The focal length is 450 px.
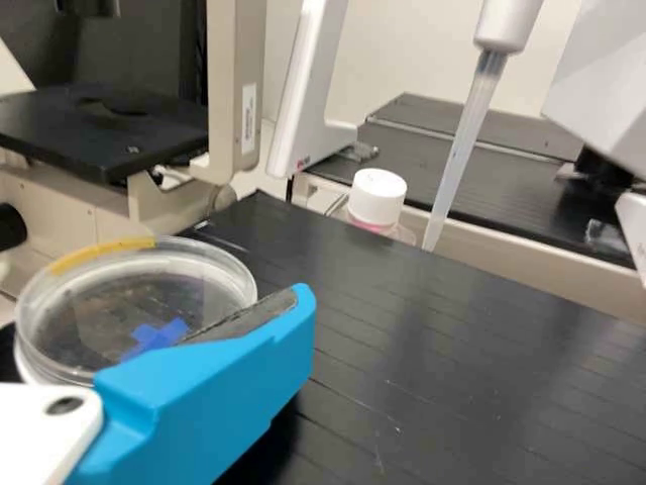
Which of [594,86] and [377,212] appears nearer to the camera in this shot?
[377,212]

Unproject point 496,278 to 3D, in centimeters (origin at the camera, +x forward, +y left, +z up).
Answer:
(27.4, -10.4, -2.2)

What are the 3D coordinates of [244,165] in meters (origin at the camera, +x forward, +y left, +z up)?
(0.357, 0.061, 0.060)

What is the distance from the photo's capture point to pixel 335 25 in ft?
1.13

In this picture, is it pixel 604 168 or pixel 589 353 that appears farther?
pixel 604 168

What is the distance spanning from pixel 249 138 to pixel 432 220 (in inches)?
6.02

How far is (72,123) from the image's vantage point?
0.37 m

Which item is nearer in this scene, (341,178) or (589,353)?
(589,353)

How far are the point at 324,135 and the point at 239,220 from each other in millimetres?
143

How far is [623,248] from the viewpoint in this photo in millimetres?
339

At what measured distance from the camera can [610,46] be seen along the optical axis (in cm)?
43.1

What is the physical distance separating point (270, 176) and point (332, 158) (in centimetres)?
6.7

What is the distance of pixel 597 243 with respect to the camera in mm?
342

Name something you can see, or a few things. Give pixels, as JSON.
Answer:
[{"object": "yellow strip", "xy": [100, 249]}, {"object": "blue cross", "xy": [152, 338]}, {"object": "petri dish", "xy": [131, 304]}]

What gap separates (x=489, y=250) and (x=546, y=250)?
3.9 centimetres

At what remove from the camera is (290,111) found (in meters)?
0.35

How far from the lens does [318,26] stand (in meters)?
0.33

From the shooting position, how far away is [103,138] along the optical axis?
13.67 inches
